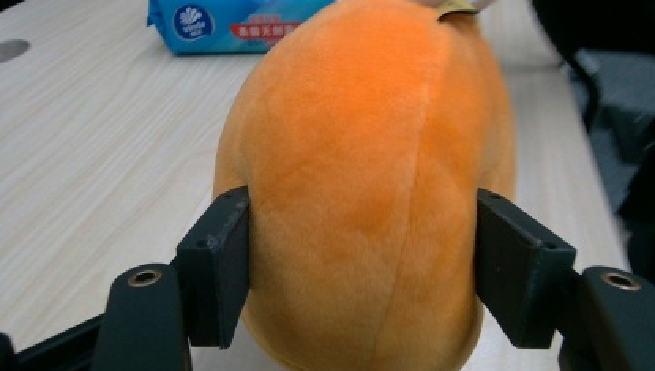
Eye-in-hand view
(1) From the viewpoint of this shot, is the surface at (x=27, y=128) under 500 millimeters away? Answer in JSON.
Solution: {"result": true}
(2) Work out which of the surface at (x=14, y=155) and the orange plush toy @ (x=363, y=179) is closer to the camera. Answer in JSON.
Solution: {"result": "orange plush toy @ (x=363, y=179)"}
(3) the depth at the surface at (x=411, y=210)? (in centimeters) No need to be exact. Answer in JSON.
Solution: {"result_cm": 7}
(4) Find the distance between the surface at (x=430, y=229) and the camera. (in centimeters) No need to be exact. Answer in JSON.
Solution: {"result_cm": 7}
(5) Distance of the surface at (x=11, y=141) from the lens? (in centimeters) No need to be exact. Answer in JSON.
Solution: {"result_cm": 25}
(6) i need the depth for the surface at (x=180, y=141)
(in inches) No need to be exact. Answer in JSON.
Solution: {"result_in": 9}
